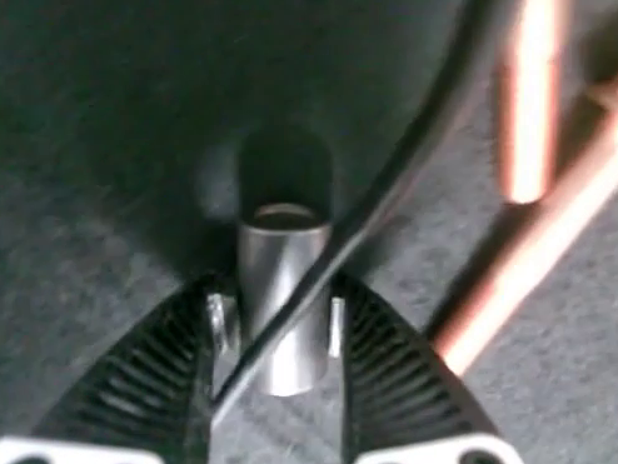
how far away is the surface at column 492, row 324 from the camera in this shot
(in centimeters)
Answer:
12.0 cm
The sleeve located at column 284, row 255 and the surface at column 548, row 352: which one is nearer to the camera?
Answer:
the sleeve located at column 284, row 255
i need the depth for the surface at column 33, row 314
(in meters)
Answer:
0.118 m
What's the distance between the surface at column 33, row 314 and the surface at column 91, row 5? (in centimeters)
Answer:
6.3 cm
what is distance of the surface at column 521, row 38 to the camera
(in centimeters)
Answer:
9.7 cm
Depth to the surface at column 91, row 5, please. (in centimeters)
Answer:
9.4 cm
